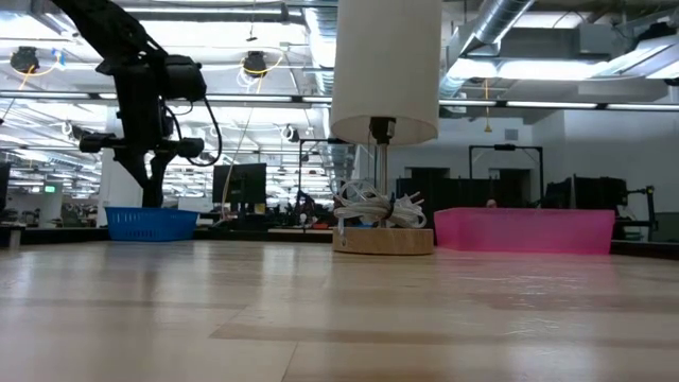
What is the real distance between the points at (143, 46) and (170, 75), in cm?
5.4
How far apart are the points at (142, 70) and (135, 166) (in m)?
0.16
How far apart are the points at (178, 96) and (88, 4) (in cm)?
16.3
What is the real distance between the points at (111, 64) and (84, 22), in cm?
6.5
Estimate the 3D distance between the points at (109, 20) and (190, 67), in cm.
12.7
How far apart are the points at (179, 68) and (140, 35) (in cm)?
7.3
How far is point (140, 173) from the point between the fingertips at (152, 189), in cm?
3.8
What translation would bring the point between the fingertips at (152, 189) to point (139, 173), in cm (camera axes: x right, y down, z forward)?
-0.6, -2.7, -2.9
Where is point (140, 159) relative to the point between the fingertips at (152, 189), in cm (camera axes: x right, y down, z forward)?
-0.8, -5.1, -2.2
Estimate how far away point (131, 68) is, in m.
0.51
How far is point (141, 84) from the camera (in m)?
0.52
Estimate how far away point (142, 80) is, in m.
0.52
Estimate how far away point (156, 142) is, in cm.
57.2
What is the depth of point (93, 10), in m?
0.48
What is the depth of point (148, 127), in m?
0.55
